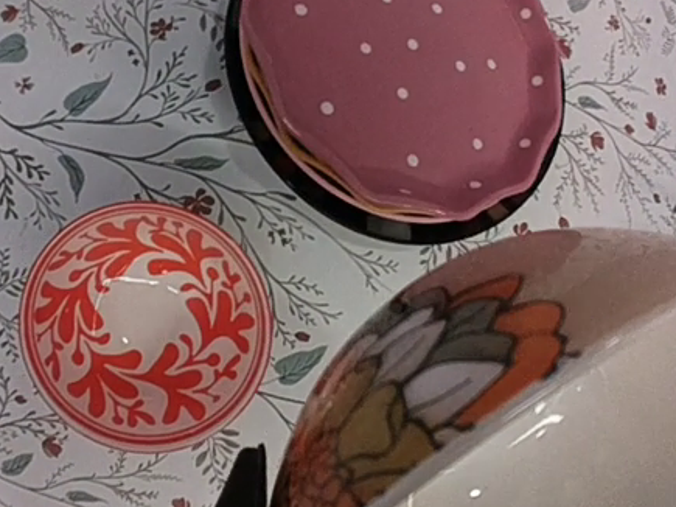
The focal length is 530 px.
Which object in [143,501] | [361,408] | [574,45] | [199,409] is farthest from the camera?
[574,45]

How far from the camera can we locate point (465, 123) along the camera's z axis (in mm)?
275

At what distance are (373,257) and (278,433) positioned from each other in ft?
0.382

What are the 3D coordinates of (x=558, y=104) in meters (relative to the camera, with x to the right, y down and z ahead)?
(0.132, -0.084, 0.287)

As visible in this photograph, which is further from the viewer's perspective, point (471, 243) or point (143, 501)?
point (471, 243)

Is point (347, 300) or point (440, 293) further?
point (347, 300)

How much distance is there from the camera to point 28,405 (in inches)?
10.01

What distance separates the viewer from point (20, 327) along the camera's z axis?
0.203 metres

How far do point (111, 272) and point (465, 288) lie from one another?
8.64 inches

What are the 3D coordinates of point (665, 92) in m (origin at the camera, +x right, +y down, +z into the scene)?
(0.293, -0.132, 0.394)

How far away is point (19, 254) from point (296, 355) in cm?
16.6

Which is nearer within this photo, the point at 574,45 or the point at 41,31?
the point at 41,31

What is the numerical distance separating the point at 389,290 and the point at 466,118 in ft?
0.357

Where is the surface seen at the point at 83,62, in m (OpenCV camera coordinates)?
(-0.145, -0.107, 0.263)

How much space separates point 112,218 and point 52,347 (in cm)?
7.0

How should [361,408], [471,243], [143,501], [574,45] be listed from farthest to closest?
[574,45] > [471,243] > [143,501] > [361,408]

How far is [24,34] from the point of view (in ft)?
0.828

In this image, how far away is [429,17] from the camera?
0.269 meters

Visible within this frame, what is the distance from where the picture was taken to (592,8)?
371 mm

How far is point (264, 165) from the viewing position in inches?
11.55

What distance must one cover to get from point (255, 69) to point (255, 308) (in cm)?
11.1

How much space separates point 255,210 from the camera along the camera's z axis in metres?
0.292

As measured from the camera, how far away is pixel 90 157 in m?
0.266
